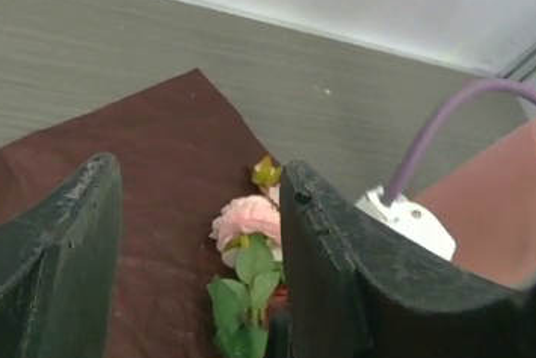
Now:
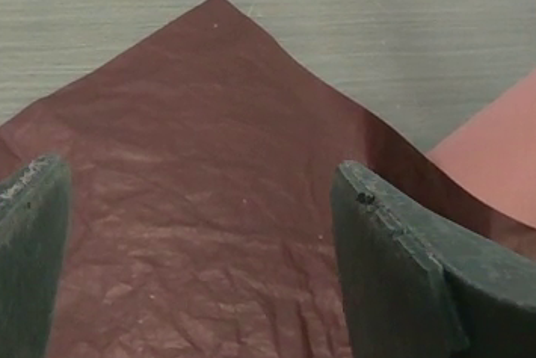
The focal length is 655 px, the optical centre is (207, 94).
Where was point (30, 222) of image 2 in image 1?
on the gripper
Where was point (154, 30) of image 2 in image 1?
[143, 91]
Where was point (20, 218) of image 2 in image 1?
on the gripper
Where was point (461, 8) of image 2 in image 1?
[394, 121]
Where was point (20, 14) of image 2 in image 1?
[30, 54]
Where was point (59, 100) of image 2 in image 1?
[56, 134]
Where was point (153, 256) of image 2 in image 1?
[121, 282]
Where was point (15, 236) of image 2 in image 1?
on the gripper
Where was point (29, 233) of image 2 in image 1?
on the gripper
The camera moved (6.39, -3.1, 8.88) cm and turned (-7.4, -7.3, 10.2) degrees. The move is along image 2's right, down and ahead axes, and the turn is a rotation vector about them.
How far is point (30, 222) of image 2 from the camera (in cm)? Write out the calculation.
Same point in image 1: it moves with the camera, so can't triangulate
Depth by eye: about 11.8 cm
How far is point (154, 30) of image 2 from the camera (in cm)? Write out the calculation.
Same point in image 1: (143, 91)
Lens distortion: small
Corrected for the turn = (143, 91) rotated by (7.4, 7.3, -10.2) degrees = (219, 10)
Parallax in x = 219 - 154 = 65 px
Pixels from centre = 219 - 207 = 12 px
Depth = (focal length * move right - pixels from centre * move ahead) / parallax = (655 * 6.39 - 12 * 8.88) / 65 = (4185.45 - 106.56) / 65 = 4078.89 / 65 = 62.8 cm
